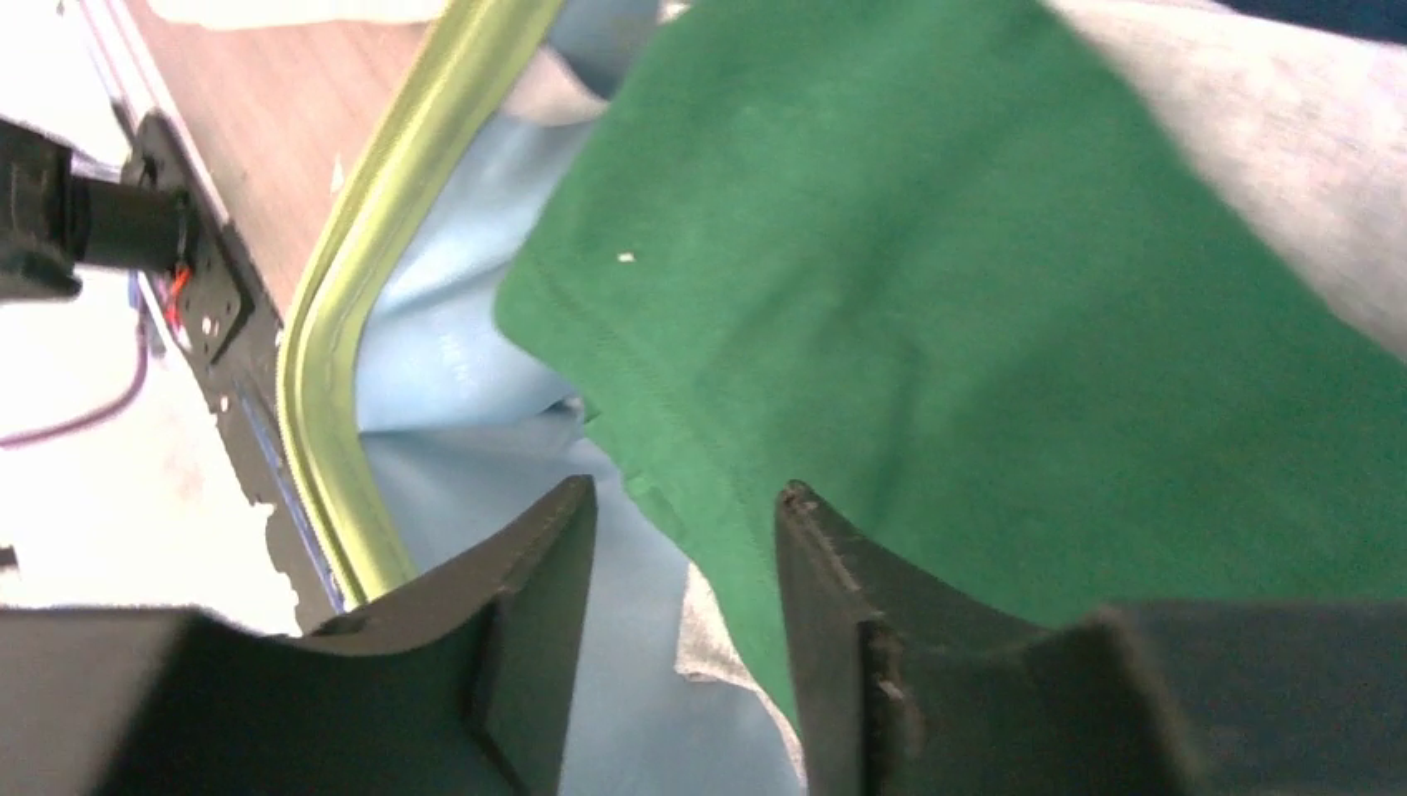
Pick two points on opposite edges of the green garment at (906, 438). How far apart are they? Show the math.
Actual span ≈ 15.2 cm
Edge pixels: (726, 618), (1183, 164)
Apparent span = √((1183 − 726)² + (618 − 164)²) = 644 px
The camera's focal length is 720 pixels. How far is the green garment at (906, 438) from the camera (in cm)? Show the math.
Distance = focal length × actual span ÷ apparent span = 720 × 15.2 ÷ 644 = 17.0 cm
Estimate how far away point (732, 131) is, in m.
0.172
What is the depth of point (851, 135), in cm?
16.3
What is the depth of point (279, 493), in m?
0.456
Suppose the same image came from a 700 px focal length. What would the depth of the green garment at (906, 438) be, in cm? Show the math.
Distance = focal length × actual span ÷ apparent span = 700 × 15.2 ÷ 644 = 16.5 cm
